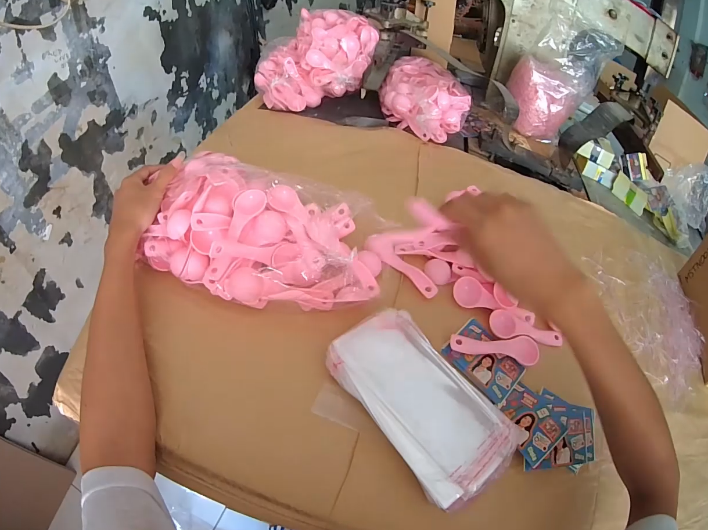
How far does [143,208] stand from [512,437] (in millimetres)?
470

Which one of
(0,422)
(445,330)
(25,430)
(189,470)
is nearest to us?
(189,470)

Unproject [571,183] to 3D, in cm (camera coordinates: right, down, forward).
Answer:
(44.7, -16.3, 60.8)

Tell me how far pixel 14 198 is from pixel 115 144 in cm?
34.7

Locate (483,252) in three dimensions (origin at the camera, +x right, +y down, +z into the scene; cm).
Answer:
(11.0, -1.1, 28.8)

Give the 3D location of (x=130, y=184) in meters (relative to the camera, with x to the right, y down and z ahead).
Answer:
(-0.274, -0.105, 0.373)

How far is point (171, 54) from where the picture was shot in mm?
871

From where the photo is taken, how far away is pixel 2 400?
530 mm

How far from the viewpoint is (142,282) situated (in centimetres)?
38.1

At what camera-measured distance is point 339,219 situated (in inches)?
16.94

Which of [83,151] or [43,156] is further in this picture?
[83,151]

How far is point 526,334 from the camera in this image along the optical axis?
38.5 centimetres

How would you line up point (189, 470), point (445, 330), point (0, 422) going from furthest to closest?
1. point (0, 422)
2. point (445, 330)
3. point (189, 470)

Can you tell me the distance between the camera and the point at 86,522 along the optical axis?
156mm

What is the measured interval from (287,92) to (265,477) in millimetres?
618

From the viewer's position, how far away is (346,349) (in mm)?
330

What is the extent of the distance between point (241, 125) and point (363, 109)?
0.765 feet

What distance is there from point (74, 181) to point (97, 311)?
657 millimetres

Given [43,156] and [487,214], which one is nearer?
[487,214]

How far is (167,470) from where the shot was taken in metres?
0.27

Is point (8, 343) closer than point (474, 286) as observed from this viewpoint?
No

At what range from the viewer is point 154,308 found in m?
0.36

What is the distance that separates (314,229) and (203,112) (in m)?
1.02
